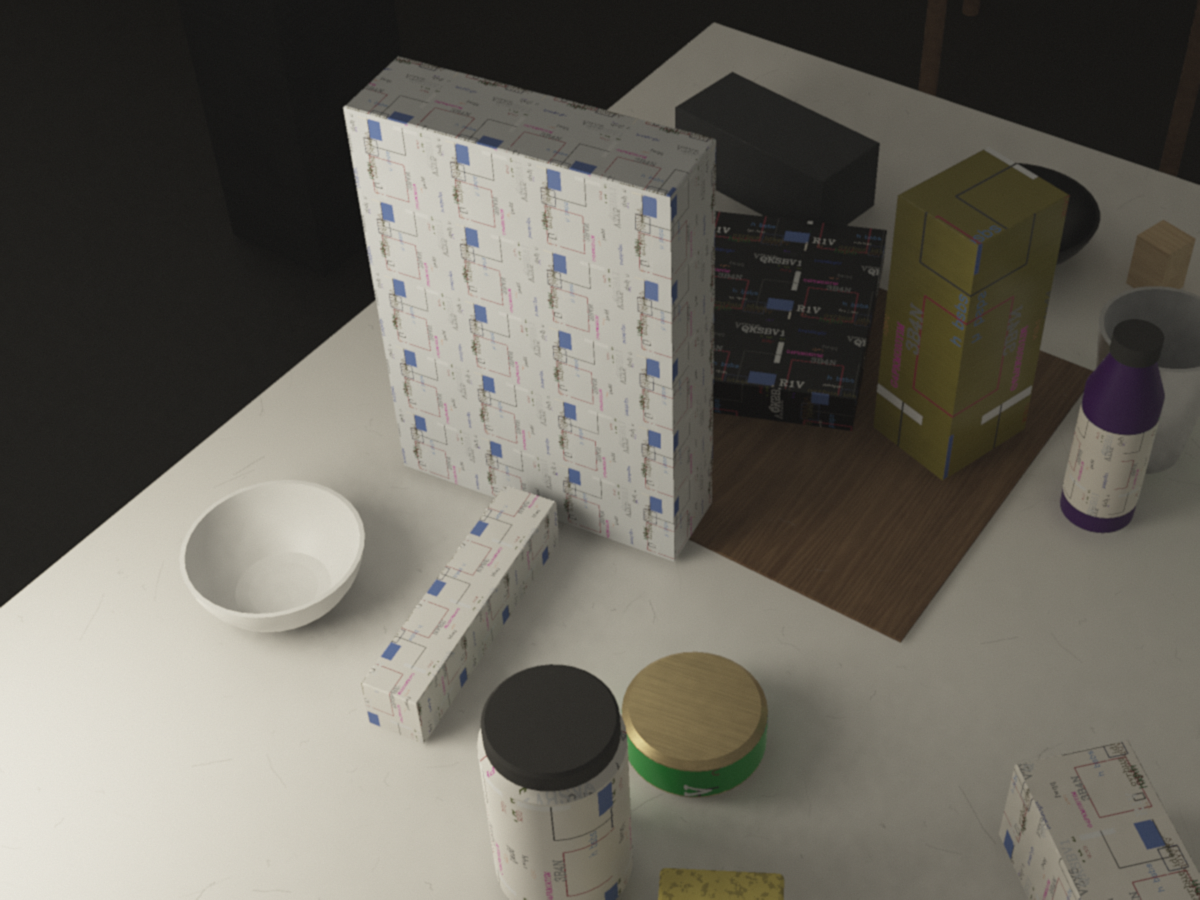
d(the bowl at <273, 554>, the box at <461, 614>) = 16 centimetres
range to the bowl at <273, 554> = 112 centimetres
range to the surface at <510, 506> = 110 centimetres
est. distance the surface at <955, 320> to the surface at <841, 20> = 202 centimetres
